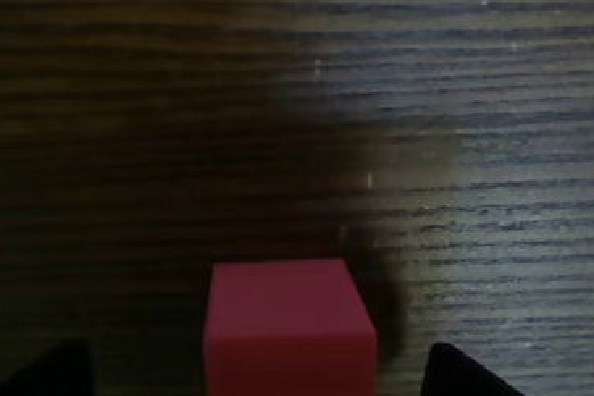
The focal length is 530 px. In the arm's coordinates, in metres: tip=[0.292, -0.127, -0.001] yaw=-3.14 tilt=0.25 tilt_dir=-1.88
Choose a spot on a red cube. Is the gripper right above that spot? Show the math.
Red cube: pixel (288, 358)
Where the gripper would land: (252, 374)
Error right in the image ≈ 0.005 m
Error up in the image ≈ 0.015 m
Image right, in the arm's axes = (cos(yaw), sin(yaw)) = (cos(-3.14), sin(-3.14)) = (-1.000, -0.002)
Image up, in the arm's axes = (-sin(yaw), cos(yaw)) = (0.002, -1.000)
Move = error right × image right + error up × image up = 0.005 × (-1.000, -0.002) + 0.015 × (0.002, -1.000) = (-0.005, -0.015) m
Target = tip + move = (0.292, -0.127) + (-0.005, -0.015) = (0.287, -0.142) m
Distance to move = √((-0.005)² + (-0.015)²) = 0.016 m
Lined up (within 0.02 m)? 0.016 < 0.02, so yes
